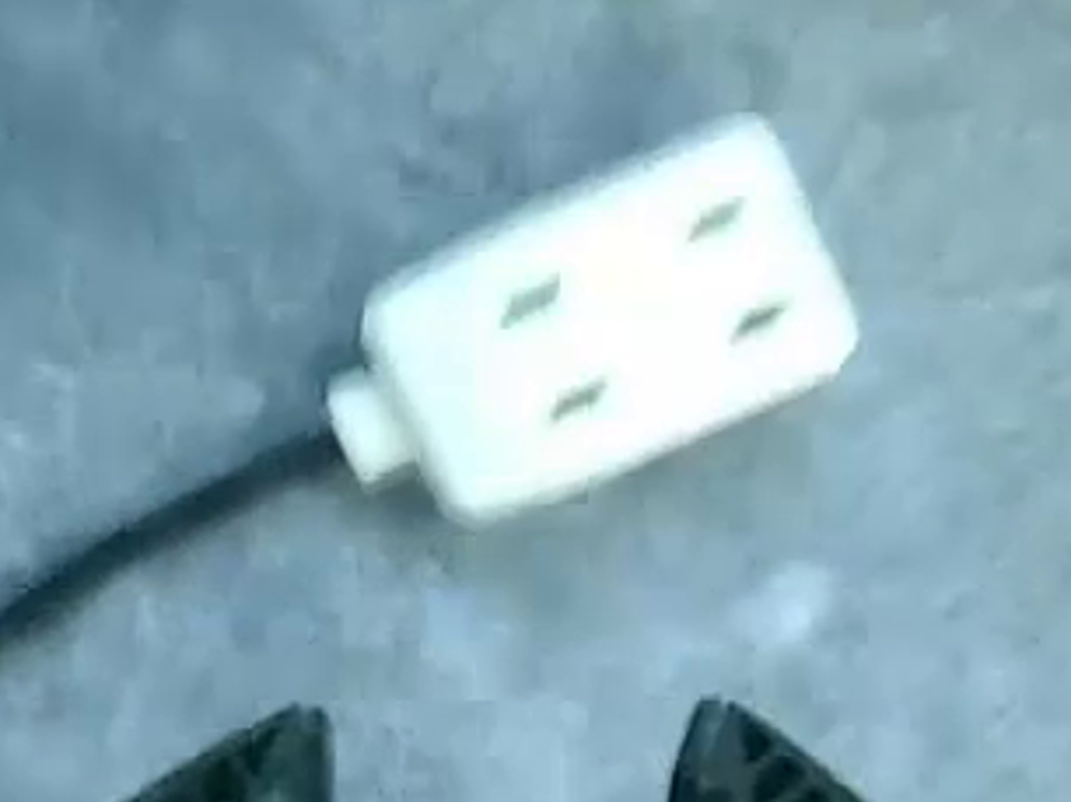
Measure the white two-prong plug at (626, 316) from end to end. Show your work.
True span: about 5.8 cm
Opposite edges: (339, 442), (817, 233)
Apparent span = sqrt((817 - 339)^2 + (442 - 233)^2) = 522 px
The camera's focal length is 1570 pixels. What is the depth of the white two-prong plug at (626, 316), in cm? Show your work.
Distance = focal length * true span / apparent span = 1570 * 5.8 / 522 = 17.4 cm
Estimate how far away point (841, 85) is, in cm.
19.2
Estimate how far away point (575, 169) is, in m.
0.188
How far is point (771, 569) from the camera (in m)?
0.192
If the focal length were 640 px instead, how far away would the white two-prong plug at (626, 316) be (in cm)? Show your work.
Distance = focal length * true span / apparent span = 640 * 5.8 / 522 = 7.1 cm
